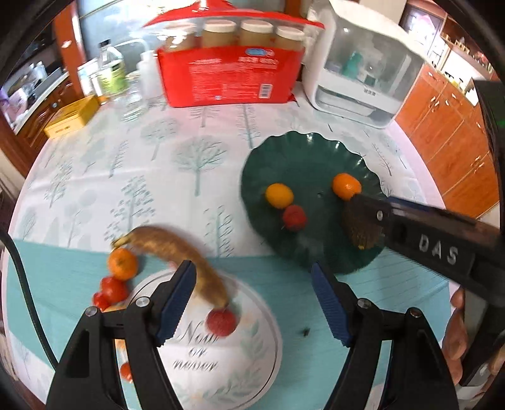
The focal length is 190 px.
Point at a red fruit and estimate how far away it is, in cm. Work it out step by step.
Location: (294, 217)
Endpoints: (287, 207), (300, 230)
Span in pixels = sqrt((300 - 287)**2 + (230 - 207)**2) = 26 px
True span ~ 3.2 cm
Depth = focal length * true span / span in pixels = 190 * 3.2 / 26 = 23.4 cm
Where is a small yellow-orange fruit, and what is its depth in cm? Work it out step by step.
Location: (278, 196)
Endpoints: (270, 204), (288, 187)
Span in pixels = sqrt((288 - 270)**2 + (204 - 187)**2) = 25 px
True span ~ 3.3 cm
Depth = focal length * true span / span in pixels = 190 * 3.3 / 25 = 25.1 cm
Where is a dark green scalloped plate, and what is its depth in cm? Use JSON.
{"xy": [303, 158], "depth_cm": 30.6}
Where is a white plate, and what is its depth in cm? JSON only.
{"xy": [227, 363], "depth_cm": 17.4}
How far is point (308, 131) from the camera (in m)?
0.36
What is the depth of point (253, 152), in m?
0.28
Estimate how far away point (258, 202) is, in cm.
25.2
